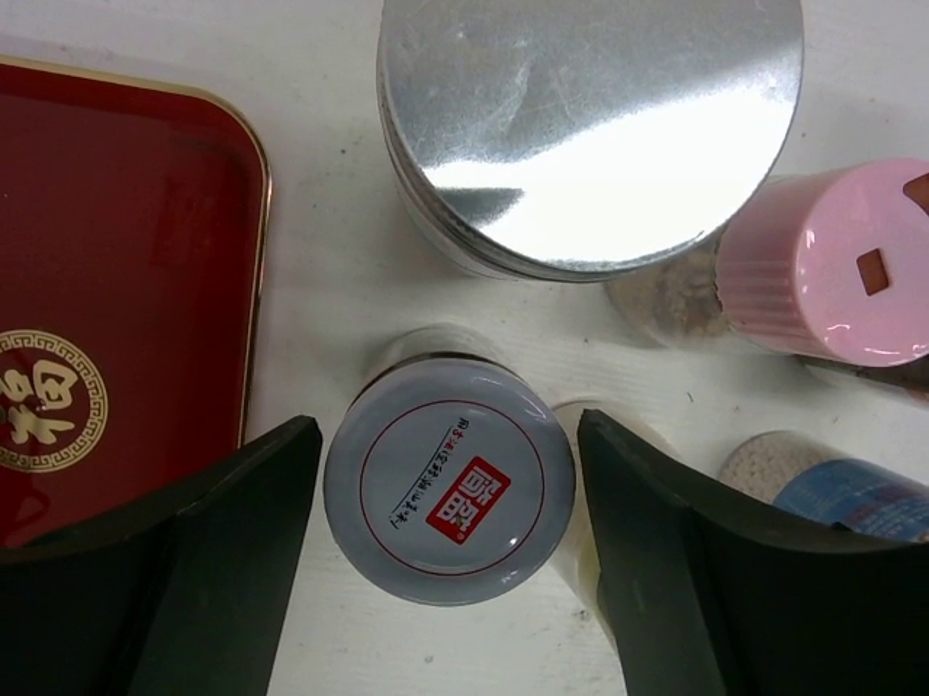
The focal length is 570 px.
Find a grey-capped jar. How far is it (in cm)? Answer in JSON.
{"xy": [449, 480], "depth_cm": 13.6}
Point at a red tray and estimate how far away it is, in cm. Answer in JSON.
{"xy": [118, 261], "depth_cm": 21.1}
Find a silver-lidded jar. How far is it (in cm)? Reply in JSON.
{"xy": [588, 132], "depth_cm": 7.5}
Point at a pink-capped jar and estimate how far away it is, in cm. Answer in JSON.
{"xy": [835, 261], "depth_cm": 12.4}
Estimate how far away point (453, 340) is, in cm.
21.3
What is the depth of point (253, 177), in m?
0.204
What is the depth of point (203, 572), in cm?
8.4
